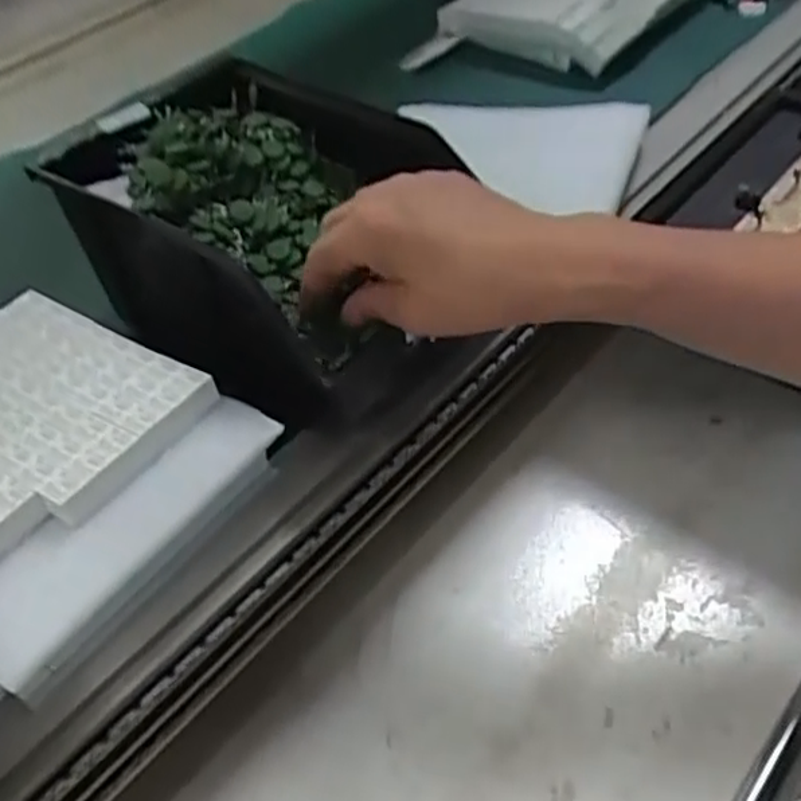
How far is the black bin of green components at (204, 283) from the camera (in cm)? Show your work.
Edges: (71, 225), (432, 352)
True size ≈ 22.1 cm
Size in pixels = √((432 − 71)² + (352 − 225)²) = 383 px
Focal length ≈ 840 px
Depth = focal length × true size / size in pixels = 840 × 22.1 / 383 = 48.5 cm
